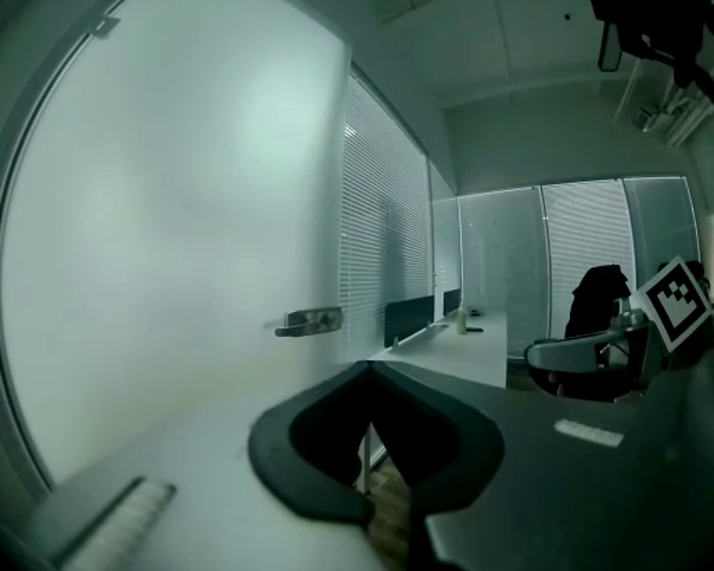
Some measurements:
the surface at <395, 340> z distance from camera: 1.15 meters
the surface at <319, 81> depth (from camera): 0.65 meters
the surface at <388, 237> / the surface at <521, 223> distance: 2.27 meters
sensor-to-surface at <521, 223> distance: 2.18 meters
